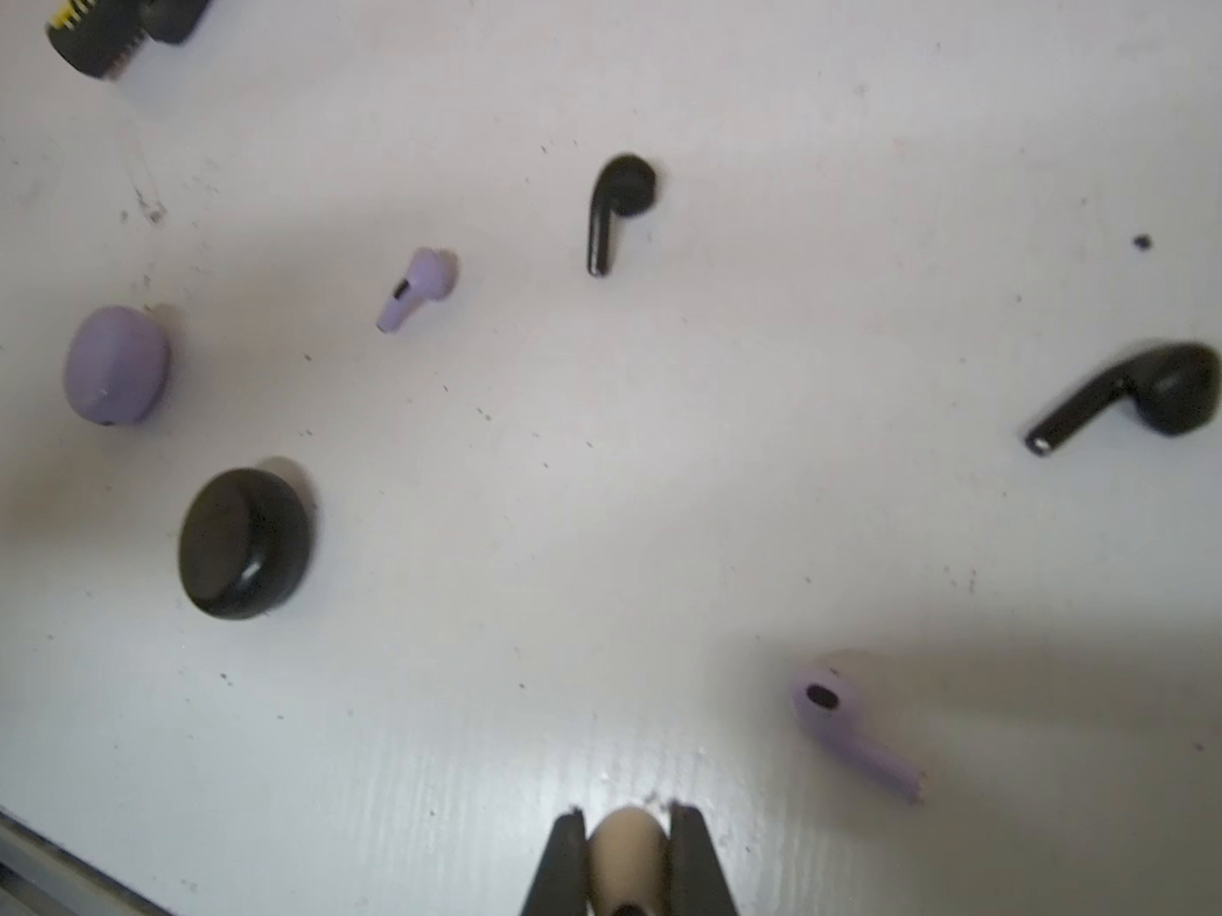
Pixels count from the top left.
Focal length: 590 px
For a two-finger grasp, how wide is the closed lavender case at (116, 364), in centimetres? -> Probably around 4.5 centimetres.
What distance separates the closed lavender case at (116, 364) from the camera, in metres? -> 0.245 metres from the camera.
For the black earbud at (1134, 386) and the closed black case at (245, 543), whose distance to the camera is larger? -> The closed black case is deeper.
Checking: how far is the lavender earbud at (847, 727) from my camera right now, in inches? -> Close to 5.0 inches.
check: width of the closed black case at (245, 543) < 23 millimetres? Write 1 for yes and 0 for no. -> 0
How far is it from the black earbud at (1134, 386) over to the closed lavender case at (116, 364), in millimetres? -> 340 millimetres
